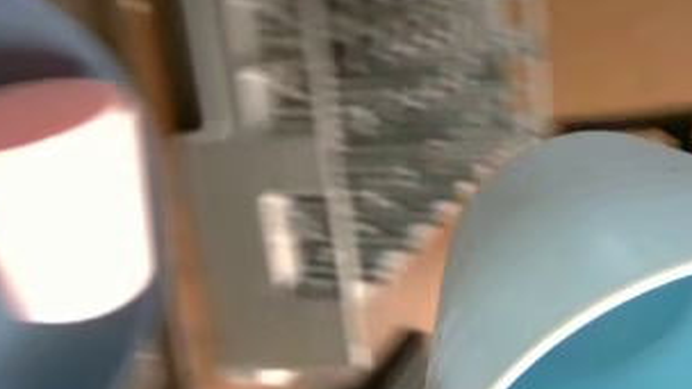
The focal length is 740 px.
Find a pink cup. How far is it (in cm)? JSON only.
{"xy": [30, 151], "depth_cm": 25.8}
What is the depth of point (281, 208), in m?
0.42
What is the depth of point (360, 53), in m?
0.61
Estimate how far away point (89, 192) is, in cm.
28.2
